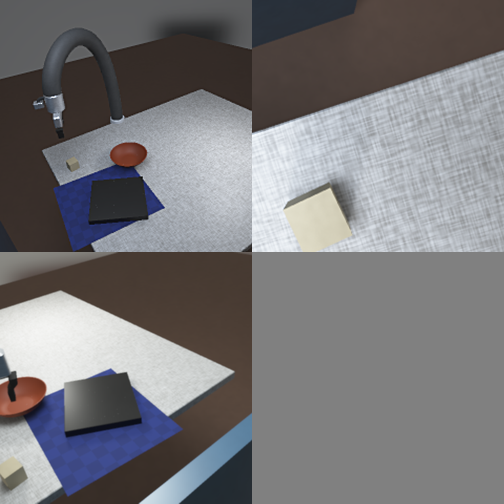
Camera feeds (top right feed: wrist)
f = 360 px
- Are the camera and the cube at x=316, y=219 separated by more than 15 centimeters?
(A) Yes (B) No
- (A)
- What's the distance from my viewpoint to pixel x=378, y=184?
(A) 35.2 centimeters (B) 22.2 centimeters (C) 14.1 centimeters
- (A)
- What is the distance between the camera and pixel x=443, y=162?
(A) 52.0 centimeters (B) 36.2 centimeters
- (B)
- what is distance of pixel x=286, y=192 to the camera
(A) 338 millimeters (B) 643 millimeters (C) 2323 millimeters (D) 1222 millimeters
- (A)
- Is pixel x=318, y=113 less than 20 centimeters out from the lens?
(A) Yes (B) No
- (B)
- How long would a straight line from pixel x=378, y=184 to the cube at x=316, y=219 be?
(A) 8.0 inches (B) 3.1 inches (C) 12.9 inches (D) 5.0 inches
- (B)
